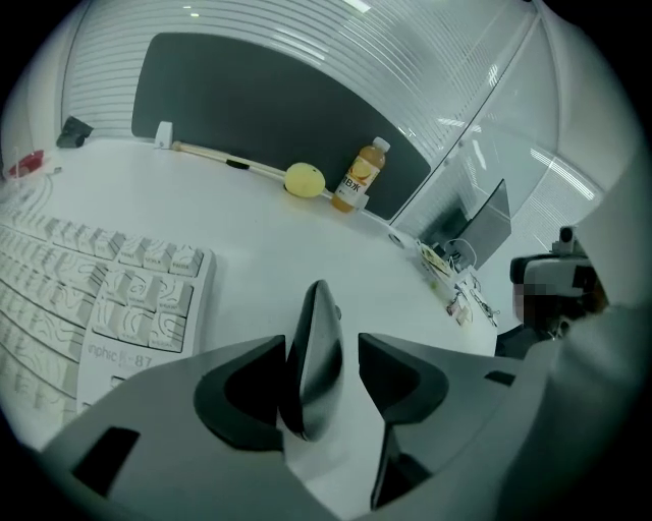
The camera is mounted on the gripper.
lens-to-surface at <196, 327> distance - 6.6 centimeters
depth at the surface at <236, 251> - 13.5 centimeters
farther from camera (the surface at <205, 145> vs the surface at <199, 254>) - The surface at <205, 145>
nearest pick (the surface at <448, 314>, the surface at <200, 370>) - The surface at <200, 370>
depth of the surface at <253, 305> - 11.1 centimeters
range the surface at <196, 327> to the surface at <200, 370> - 2.8 centimeters
